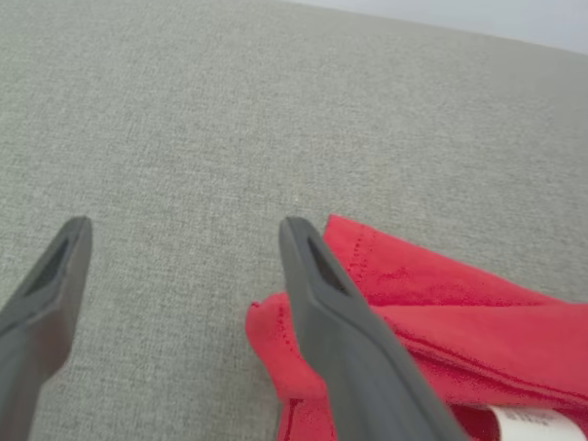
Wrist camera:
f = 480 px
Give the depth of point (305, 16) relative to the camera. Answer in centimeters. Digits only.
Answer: 35.3
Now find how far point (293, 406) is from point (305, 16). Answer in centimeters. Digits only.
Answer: 28.9
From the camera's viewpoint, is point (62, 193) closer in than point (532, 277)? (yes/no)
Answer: yes
